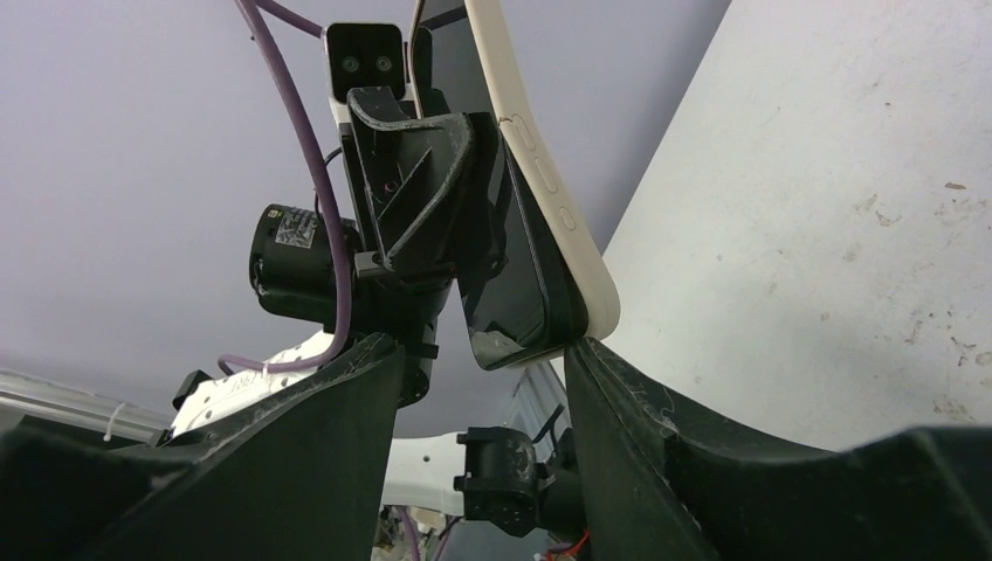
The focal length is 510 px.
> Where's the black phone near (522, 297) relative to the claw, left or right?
right
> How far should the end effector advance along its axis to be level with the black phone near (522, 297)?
about 14 mm
